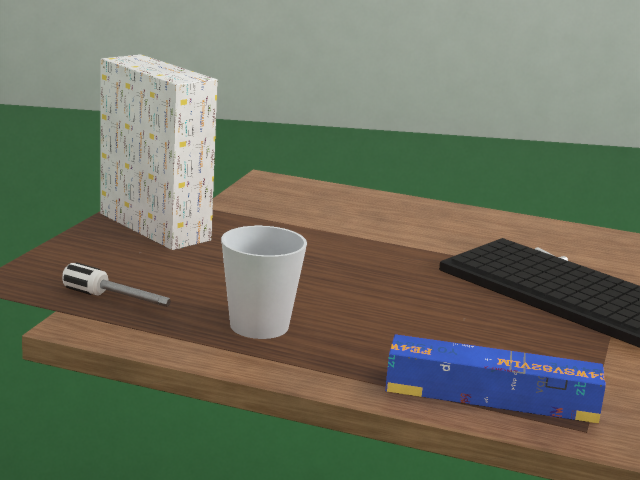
**Please report the distance between the lens and the spot at pixel x=509, y=332. Give it in m. Round it. Reply in plain English.**
It's about 1.16 metres away.

**If I drew a straight line from the box located at x=496, y=378 to the screwdriver located at x=100, y=283, how long would it be (m)? Round it. Reply in plain English.**
Roughly 0.44 metres in a straight line.

**What is the Euclidean distance between the spot at pixel x=368, y=302 and the cup located at x=262, y=278 (m)? Round it. Reply in plain English.**
It's about 0.18 metres.

**Which one is farther, camera-wise: the box located at x=496, y=378 or the screwdriver located at x=100, y=283? Reply in plain English.**
Probably the screwdriver.

**distance camera the cup located at x=262, y=278
Give it in m. Round it. Reply in plain English.**
1.07 metres.

**Quick one: the spot at pixel x=368, y=302 or the spot at pixel x=504, y=389, which is farther out from the camera? Reply in plain English.**
The spot at pixel x=368, y=302.

**camera distance: the spot at pixel x=331, y=423 less than the spot at pixel x=585, y=294? True or false?**
true

**depth of the spot at pixel x=142, y=372
Give it in m. Round it. Reply in plain English.**
Roughly 1.05 metres.

